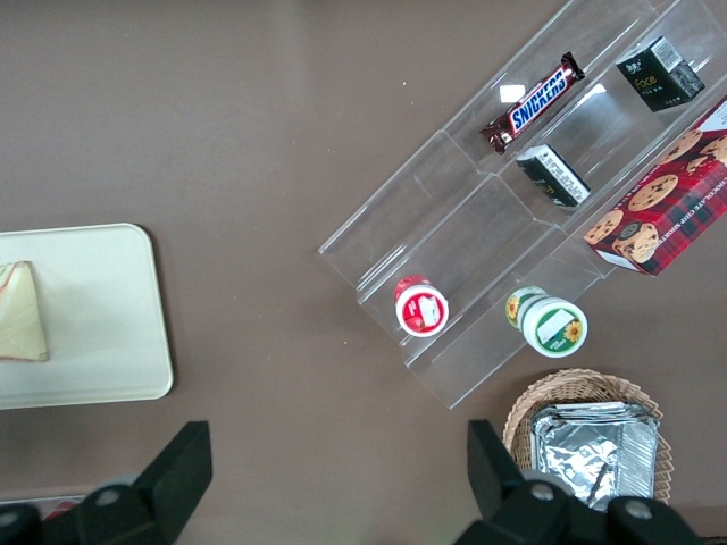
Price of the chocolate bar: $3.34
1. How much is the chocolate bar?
$3.34
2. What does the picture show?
A clear stepped stand holding packaged snacks and small tubs sits on a brown surface, with a white tray to the left, a wicker basket holding a foil packet below, and black gripper fingers at the bottom edge.
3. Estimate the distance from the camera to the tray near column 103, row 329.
Looks like 647 millimeters.
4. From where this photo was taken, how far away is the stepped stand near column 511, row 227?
Estimated at 612 millimeters.
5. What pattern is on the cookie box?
It has a red and dark plaid pattern.
